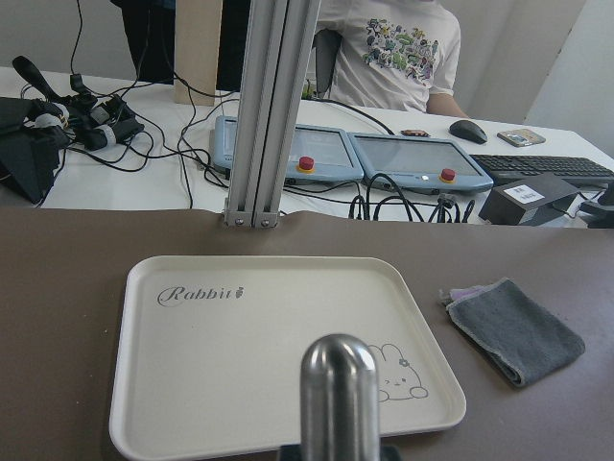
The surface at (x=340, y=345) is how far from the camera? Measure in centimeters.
Looks like 12.0 centimeters.
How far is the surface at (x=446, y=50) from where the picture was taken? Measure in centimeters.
Estimated at 165.4 centimeters.
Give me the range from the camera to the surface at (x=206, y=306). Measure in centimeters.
I'd estimate 45.2 centimeters.
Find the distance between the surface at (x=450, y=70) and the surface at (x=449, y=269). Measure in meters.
Looks like 1.342 meters.
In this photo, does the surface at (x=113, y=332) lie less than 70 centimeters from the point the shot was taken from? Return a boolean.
true
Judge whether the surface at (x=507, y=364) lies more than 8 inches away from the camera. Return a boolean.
true
